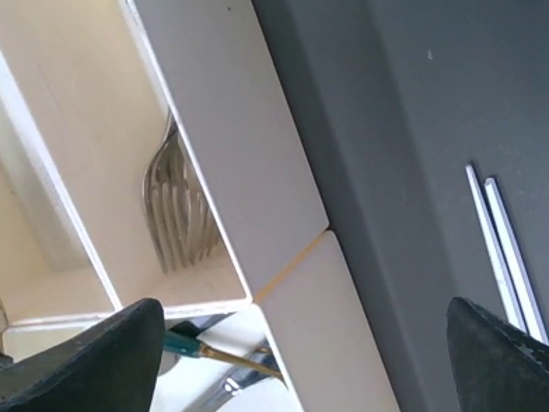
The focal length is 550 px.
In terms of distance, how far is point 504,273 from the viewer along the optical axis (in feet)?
0.719

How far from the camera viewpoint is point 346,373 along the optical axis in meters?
0.235

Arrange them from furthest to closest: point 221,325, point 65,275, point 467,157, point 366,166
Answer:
point 65,275 > point 221,325 > point 366,166 > point 467,157

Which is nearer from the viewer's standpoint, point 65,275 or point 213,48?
point 213,48

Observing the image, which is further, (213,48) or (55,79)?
(55,79)

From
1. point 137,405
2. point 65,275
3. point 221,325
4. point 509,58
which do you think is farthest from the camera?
point 65,275

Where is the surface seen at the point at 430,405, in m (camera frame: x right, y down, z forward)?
(0.078, 0.100, 0.265)

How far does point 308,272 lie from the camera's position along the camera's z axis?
0.228 m

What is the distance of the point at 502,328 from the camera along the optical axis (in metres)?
0.111

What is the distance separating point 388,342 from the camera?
26.4 centimetres

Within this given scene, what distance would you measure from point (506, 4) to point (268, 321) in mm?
139

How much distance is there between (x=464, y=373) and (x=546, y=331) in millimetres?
116

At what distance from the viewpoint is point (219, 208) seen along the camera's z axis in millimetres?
190

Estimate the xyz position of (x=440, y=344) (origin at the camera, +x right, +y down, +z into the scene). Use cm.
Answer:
(7.8, 6.5, 24.9)

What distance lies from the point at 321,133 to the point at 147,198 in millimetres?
84

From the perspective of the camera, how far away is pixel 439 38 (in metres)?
0.201

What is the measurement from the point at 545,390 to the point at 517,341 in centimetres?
2.2

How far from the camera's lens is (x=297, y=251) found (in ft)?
0.738

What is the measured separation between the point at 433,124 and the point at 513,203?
44 millimetres

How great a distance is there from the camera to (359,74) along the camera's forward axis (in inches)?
8.75

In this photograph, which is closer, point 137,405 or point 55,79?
point 137,405

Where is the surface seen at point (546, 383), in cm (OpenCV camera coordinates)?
(4.4, 2.8, 8.3)

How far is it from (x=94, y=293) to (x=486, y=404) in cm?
22.2
